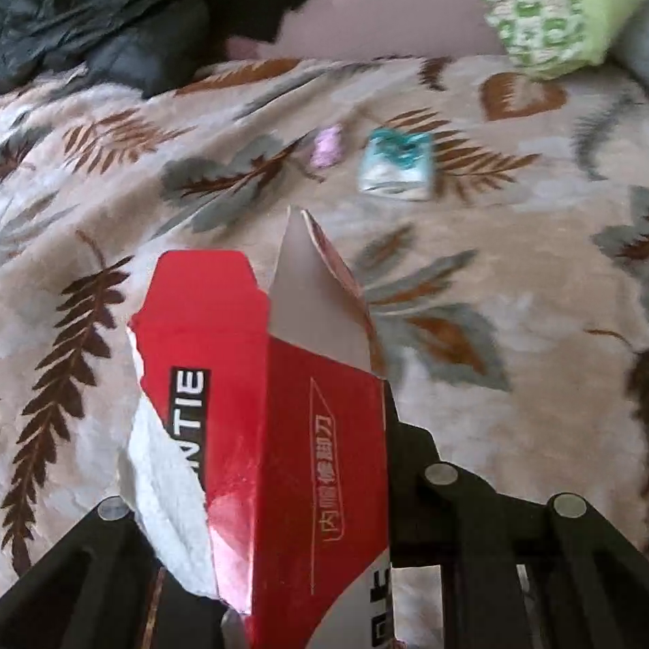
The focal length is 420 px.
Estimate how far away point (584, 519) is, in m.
0.06
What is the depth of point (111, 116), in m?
0.41
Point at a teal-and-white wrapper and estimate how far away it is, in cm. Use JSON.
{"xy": [398, 165], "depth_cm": 31.2}
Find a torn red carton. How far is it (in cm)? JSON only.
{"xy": [234, 350], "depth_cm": 7.3}
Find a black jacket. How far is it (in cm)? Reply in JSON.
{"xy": [91, 9], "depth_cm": 37.3}
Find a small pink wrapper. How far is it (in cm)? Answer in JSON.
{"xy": [328, 148], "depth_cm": 33.5}
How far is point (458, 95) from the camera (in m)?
0.42
